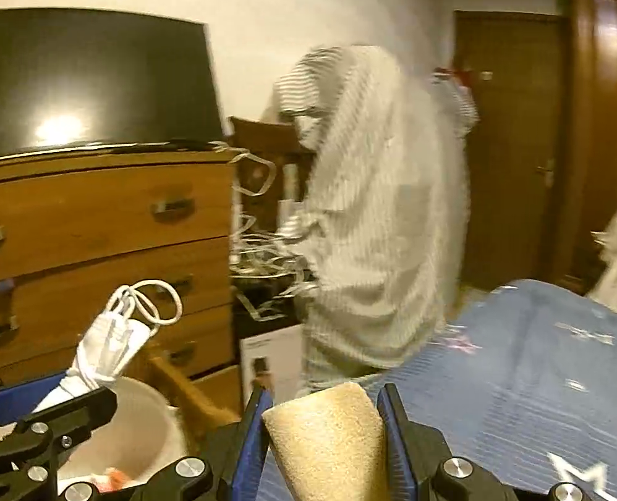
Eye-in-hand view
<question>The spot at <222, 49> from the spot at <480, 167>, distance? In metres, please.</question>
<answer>Approximately 1.83 meters</answer>
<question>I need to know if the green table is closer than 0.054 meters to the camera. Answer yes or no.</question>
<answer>No green table visible</answer>
